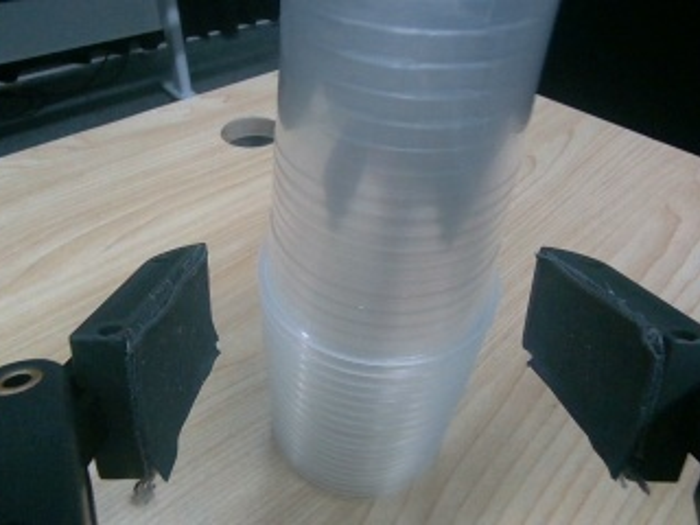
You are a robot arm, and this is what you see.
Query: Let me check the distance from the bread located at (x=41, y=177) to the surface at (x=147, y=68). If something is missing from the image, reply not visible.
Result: not visible
